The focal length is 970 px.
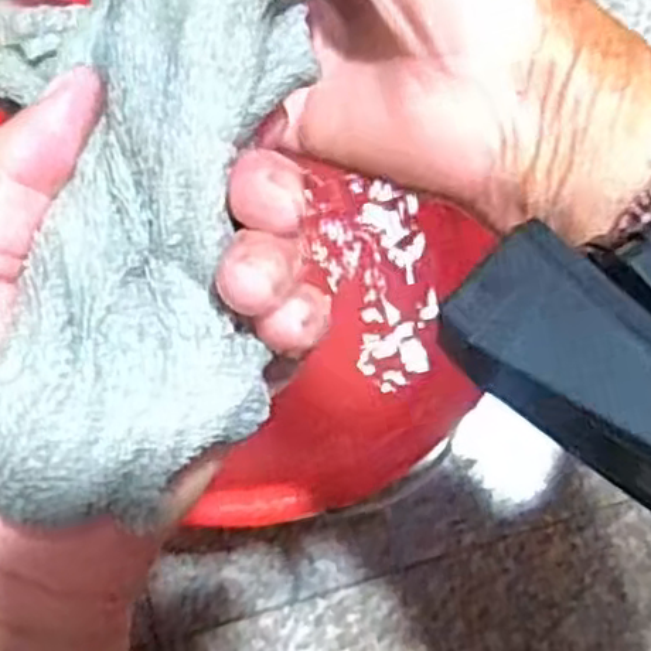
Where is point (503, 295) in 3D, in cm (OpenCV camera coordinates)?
(3.8, -0.7, 20.4)

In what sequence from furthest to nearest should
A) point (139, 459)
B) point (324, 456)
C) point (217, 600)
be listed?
1. point (217, 600)
2. point (324, 456)
3. point (139, 459)

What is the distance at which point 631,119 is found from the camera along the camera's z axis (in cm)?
21.9

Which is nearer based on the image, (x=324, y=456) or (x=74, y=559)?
(x=74, y=559)

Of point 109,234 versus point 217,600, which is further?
point 217,600

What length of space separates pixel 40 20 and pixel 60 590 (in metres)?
0.149

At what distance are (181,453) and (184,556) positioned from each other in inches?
21.28

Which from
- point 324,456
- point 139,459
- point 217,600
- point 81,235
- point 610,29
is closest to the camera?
point 139,459

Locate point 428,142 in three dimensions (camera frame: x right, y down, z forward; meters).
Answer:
(0.025, -0.045, 0.236)

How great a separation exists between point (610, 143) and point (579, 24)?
29mm

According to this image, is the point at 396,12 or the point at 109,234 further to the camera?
the point at 396,12

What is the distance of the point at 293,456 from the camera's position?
453 millimetres

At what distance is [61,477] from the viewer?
17.2cm

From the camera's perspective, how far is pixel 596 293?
19.7 cm

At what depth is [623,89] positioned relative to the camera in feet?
0.723

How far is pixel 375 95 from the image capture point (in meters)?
0.247

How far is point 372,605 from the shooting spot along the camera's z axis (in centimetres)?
70.3

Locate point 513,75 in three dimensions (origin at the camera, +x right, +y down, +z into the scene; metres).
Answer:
(0.044, -0.058, 0.223)

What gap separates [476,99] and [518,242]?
1.67 inches

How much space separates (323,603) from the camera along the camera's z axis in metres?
0.702

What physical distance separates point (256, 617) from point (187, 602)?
51 mm

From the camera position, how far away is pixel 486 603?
705 mm

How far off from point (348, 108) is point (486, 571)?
0.524 m
